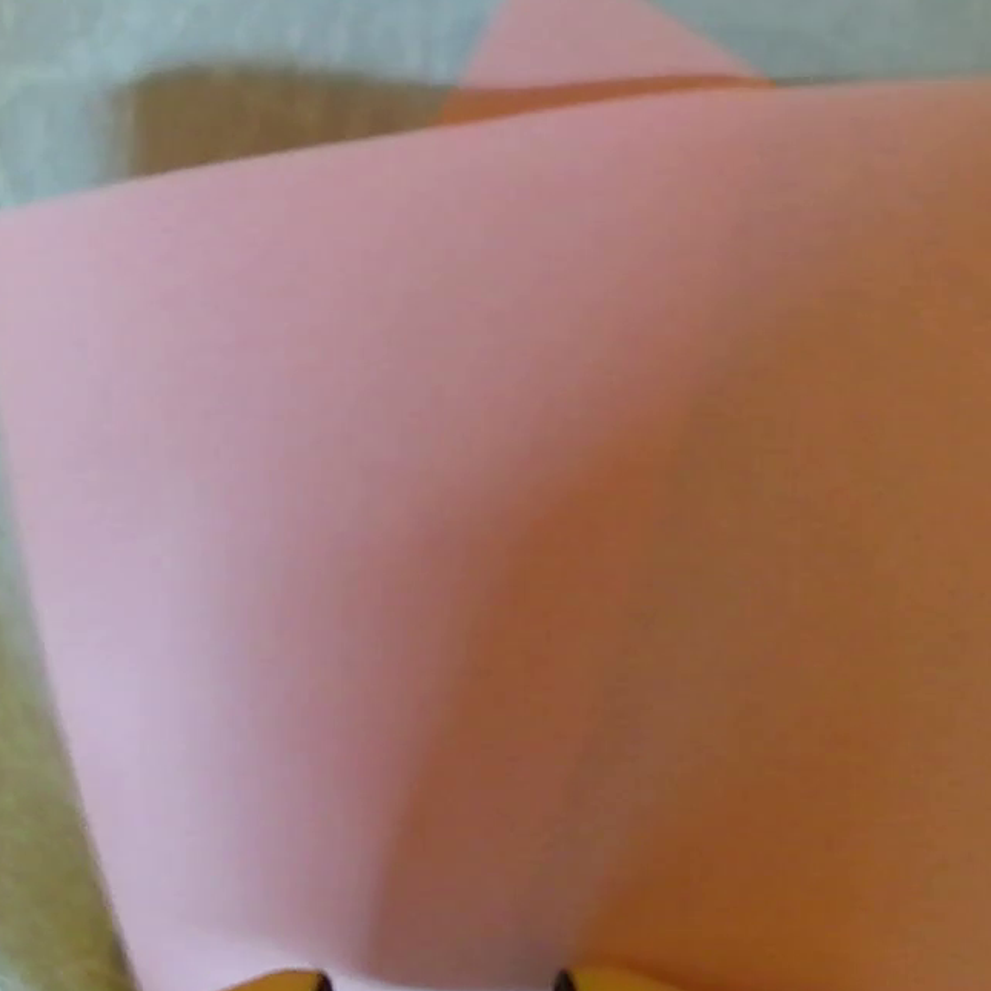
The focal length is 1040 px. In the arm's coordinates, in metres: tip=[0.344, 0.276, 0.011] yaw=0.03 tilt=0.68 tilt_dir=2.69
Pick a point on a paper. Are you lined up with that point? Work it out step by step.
Paper: at (553, 536)
Going straight down, the gripper lands at: (478, 957)
Gap right in the image ≈ 0.007 m
Gap up in the image ≈ 0.045 m
Image right, in the arm's axes = (cos(yaw), sin(yaw)) = (cos(0.03), sin(0.03)) = (1.000, 0.030)
Image up, in the arm's axes = (-sin(yaw), cos(yaw)) = (-0.030, 1.000)
Move = gap right × image right + gap up × image up = 0.007 × (1.000, 0.030) + 0.045 × (-0.030, 1.000) = (0.006, 0.045) m
Goal = tip + move = (0.344, 0.276) + (0.006, 0.045) = (0.350, 0.321) m
Distance to move = √(0.006² + 0.045²) = 0.045 m
Lined up (within 0.02 m)? 0.045 ≥ 0.02, so no
